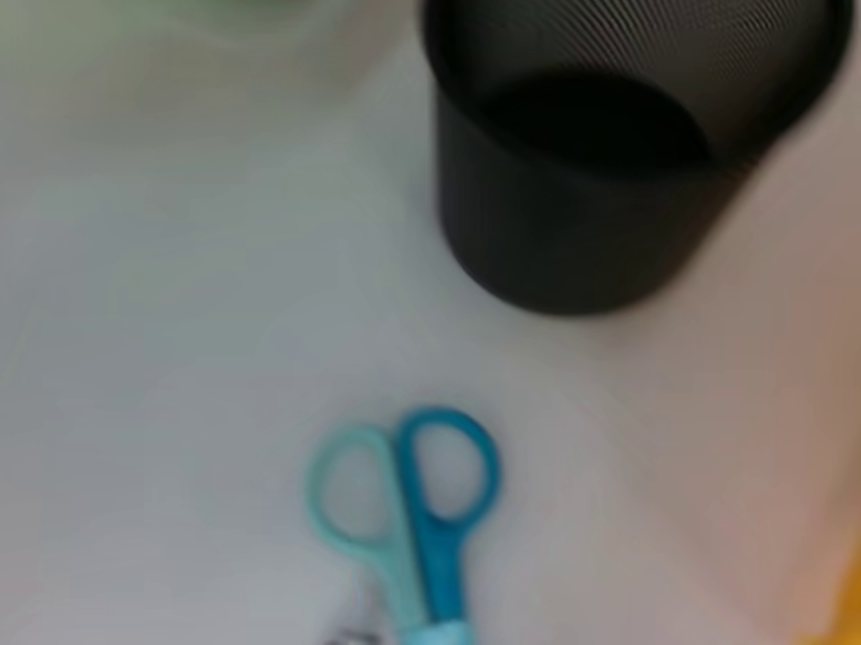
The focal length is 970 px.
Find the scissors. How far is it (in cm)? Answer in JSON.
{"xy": [415, 560], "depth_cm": 25.3}
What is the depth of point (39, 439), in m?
0.276
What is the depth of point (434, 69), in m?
0.196
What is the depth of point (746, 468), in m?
0.255
